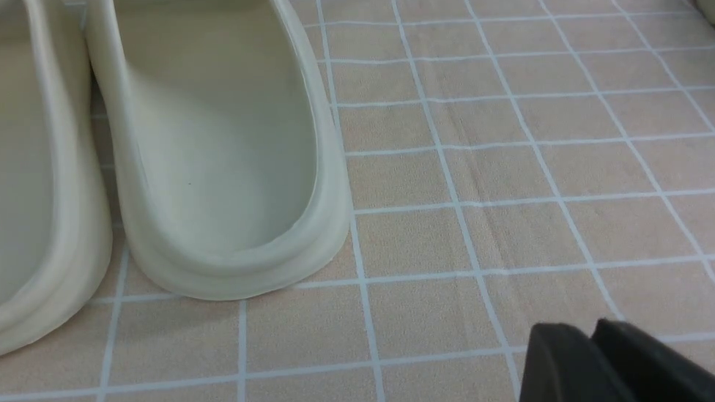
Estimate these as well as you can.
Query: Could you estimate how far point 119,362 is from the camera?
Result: I'd estimate 0.236 metres.
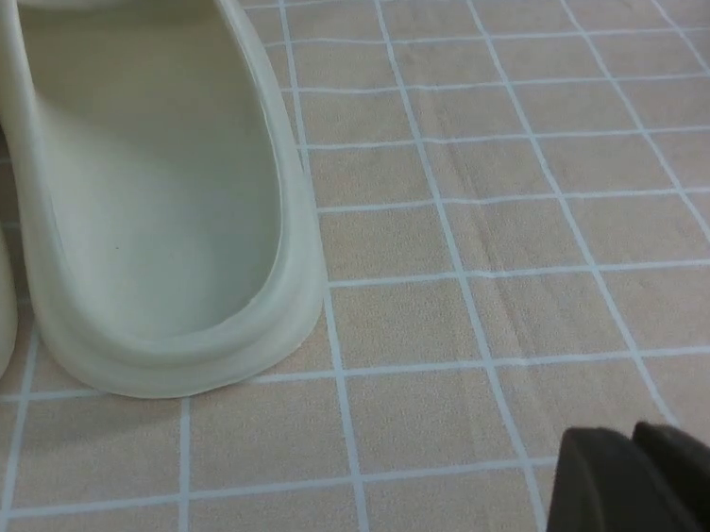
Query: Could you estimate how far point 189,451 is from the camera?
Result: I'd estimate 0.243 metres.
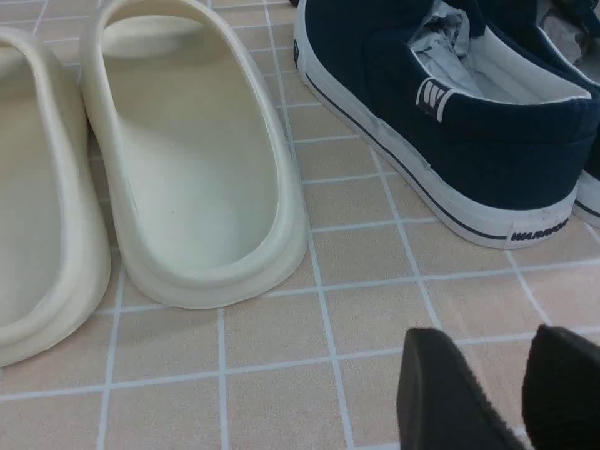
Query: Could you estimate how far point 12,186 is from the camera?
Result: I'd estimate 0.299 metres.
